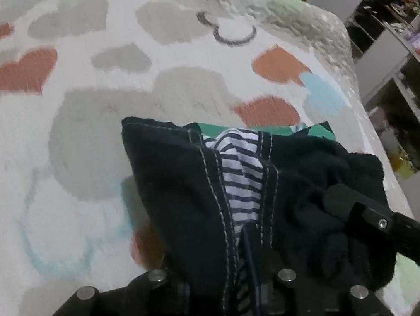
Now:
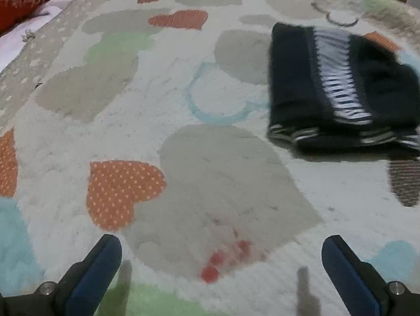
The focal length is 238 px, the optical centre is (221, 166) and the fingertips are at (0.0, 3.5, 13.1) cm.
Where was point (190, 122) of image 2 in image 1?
[33, 281]
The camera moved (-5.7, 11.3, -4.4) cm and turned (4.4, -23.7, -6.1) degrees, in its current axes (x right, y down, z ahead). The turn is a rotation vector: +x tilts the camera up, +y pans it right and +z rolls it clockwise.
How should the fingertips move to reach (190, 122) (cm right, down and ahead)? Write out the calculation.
Same point in image 1: (33, 281)
Lens distortion: too large to triangulate
Estimated depth ~ 19.2 cm
Right of the camera = (x - centre x) * depth / focal length = (190 - 221) * 19.2 / 238 = -2.5 cm
Down from the camera = (y - centre y) * depth / focal length = (122 - 166) * 19.2 / 238 = -3.5 cm
Offset = (right, down, depth) - fingertips = (-2.5, -3.5, 19.2) - (0.0, 3.5, 13.1) = (-2.5, -7.0, 6.1) cm
Is that point where the fingertips would close? no
